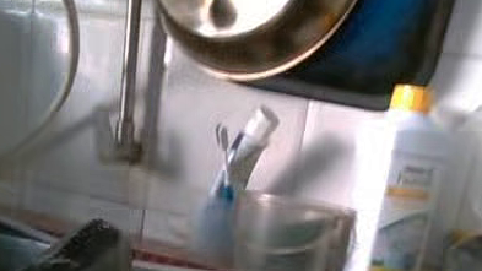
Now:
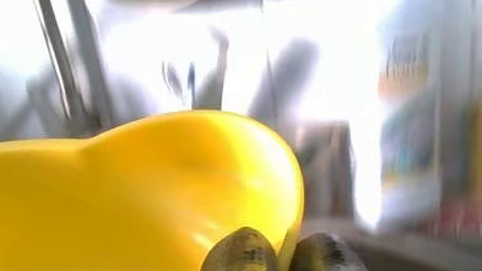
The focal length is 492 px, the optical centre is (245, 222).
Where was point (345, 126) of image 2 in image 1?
[350, 219]
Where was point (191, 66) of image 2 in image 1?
[240, 135]
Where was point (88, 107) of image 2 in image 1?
[137, 137]
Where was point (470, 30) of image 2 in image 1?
[466, 175]
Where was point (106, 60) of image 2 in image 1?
[165, 108]
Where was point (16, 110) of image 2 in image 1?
[71, 124]
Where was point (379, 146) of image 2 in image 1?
[375, 242]
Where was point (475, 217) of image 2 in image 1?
out of view
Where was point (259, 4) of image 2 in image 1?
[306, 104]
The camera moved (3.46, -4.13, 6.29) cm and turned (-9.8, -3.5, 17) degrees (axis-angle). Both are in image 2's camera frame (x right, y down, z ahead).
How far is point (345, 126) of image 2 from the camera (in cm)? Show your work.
Match in image 1: (350, 219)
Lens distortion: small
Without the rotation = (350, 219) rotated by (9.8, 3.5, -17) degrees = (366, 98)
Shift in y = 98 - 126 = -28 px
Pixels from centre = 98 - 222 = -124 px
Depth = (focal length · move down - pixels from centre · move ahead) / shift = (492 · (-4.13) - (-124) · 6.29) / (-28) = (-2031.96 - (-779.96)) / (-28) = -1252 / (-28) = 44.7 cm
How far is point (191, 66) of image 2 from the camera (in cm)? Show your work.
Match in image 1: (240, 135)
Lens distortion: small
Without the rotation = (240, 135) rotated by (9.8, 3.5, -17) degrees = (231, 47)
Shift in x = 231 - 191 = 40 px
Pixels from centre = 231 - 245 = -14 px
Depth = (focal length · move right - pixels from centre · move ahead) / shift = (492 · 3.46 - (-14) · 6.29) / 40 = (1702.32 - (-88.06)) / 40 = 1790.38 / 40 = 44.8 cm
